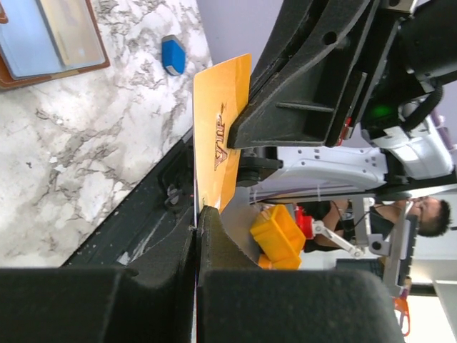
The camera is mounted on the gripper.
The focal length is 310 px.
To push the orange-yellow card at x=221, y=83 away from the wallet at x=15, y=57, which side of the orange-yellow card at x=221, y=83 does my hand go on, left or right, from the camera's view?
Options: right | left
left
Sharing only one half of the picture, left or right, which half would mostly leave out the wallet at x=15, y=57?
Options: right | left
right
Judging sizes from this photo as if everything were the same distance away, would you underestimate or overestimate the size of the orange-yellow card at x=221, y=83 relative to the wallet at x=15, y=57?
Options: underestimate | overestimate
overestimate
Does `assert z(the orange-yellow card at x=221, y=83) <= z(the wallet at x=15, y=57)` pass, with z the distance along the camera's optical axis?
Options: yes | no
yes
